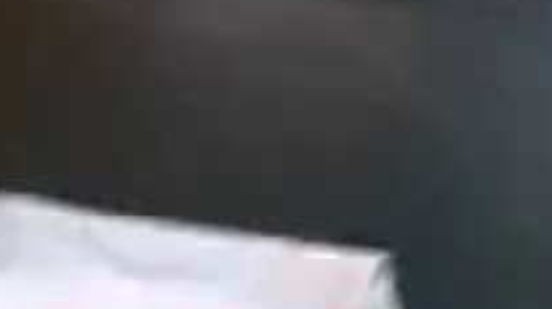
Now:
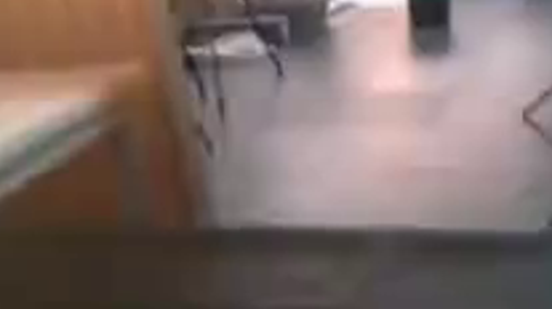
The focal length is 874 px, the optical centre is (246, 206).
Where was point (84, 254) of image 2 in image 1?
out of view
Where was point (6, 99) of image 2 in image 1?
out of view
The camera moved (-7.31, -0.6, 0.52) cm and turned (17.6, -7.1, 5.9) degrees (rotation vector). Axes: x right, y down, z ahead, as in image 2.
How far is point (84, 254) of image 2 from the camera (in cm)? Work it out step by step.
Match in image 1: out of view, so can't triangulate
Depth by eye ≈ 67.0 cm
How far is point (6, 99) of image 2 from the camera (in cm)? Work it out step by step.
Match in image 1: out of view, so can't triangulate
Depth by eye ≈ 124.6 cm
